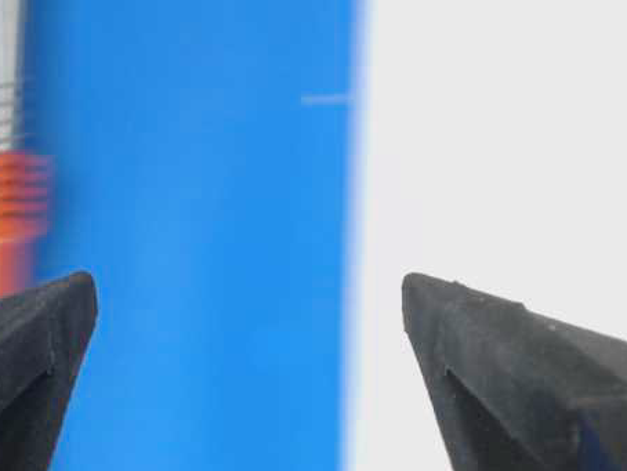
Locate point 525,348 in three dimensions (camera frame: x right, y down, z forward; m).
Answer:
(0.025, 0.013, 0.106)

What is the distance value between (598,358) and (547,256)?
19.3 centimetres

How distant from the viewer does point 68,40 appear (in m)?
0.273

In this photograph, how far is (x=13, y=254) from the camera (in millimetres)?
259

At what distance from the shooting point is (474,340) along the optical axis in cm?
12.1

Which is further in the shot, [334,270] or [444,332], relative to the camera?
[334,270]

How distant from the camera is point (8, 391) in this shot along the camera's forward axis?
112 millimetres

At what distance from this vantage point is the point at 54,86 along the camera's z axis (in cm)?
27.1

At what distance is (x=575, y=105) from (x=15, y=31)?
6.97 inches

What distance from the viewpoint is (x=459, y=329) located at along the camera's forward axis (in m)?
0.128

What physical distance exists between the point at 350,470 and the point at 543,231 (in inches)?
3.79

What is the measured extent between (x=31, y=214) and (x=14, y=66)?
0.046 metres

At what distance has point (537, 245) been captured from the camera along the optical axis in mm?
287

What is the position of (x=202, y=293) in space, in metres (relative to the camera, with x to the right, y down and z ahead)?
(-0.034, 0.018, 0.271)

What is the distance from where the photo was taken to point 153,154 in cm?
27.4

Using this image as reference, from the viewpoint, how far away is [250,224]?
0.276m

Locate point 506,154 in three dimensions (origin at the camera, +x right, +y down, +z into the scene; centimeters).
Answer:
(6.1, -2.6, 28.9)

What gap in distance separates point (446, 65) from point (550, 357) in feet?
0.659

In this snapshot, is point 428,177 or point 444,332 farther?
point 428,177

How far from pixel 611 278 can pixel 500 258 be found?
0.035 meters

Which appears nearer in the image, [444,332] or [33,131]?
[444,332]
